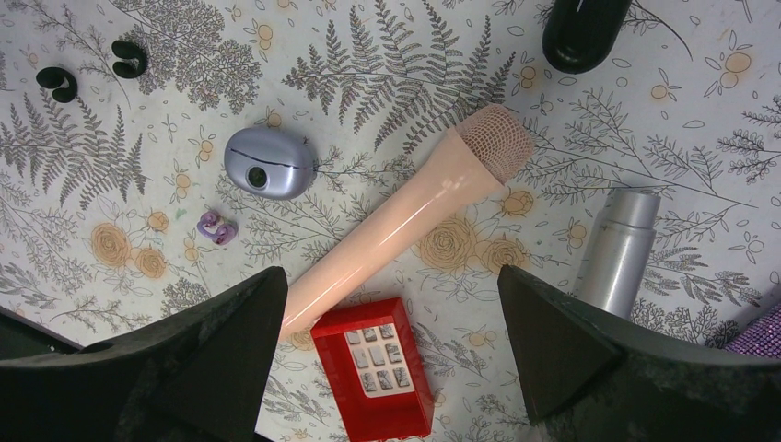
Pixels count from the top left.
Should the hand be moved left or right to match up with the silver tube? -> Right.
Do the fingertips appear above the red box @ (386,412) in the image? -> Yes.
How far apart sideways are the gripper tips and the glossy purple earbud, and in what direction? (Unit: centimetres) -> 13.0 centimetres left.
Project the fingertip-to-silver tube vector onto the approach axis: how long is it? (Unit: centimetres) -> 4.7 centimetres.
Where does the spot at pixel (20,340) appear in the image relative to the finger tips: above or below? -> Below.
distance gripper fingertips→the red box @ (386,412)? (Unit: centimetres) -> 21.2 centimetres.
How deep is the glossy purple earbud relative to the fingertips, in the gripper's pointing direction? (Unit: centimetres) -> 10.8 centimetres.
